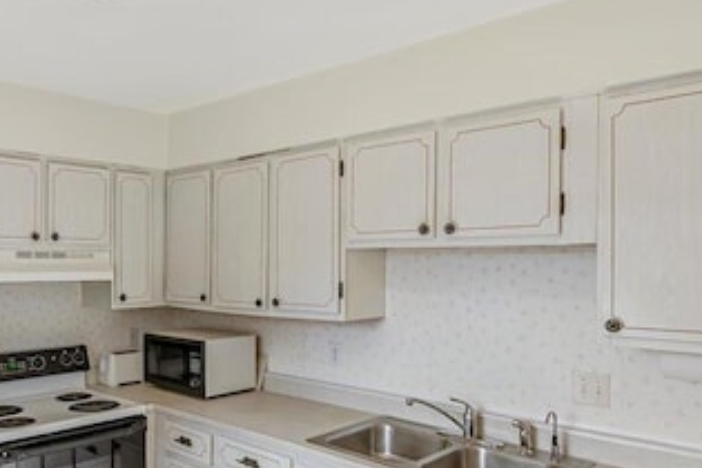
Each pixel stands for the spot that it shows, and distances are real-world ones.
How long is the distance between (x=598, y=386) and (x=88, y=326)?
2478mm

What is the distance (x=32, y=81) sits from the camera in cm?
277

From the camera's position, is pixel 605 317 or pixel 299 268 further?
pixel 299 268

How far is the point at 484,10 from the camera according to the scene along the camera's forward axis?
7.61ft

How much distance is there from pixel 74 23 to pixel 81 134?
105 centimetres

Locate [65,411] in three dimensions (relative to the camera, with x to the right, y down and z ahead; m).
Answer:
(-1.34, 0.84, 2.67)

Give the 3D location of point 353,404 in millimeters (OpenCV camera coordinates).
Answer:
(-15, 806, 2955)

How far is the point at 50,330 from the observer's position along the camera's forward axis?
3068mm

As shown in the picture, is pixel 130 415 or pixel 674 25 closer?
pixel 674 25

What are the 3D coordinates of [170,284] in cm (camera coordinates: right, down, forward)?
(-104, 29, 339)

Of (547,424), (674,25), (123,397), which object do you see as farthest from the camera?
(123,397)

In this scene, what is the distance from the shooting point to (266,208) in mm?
2989

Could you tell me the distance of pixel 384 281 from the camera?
292cm

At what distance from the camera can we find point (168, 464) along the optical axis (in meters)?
2.83

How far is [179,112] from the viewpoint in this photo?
349 cm

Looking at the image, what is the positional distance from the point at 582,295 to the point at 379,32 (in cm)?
123

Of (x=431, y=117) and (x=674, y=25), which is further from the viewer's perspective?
(x=431, y=117)

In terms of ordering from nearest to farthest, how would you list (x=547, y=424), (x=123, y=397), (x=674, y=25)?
(x=674, y=25) → (x=547, y=424) → (x=123, y=397)

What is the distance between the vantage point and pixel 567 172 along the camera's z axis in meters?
2.21

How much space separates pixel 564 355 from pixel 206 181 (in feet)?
6.15

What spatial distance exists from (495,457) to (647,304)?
82 centimetres

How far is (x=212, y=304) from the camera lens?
3156mm

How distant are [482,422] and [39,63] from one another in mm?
2408
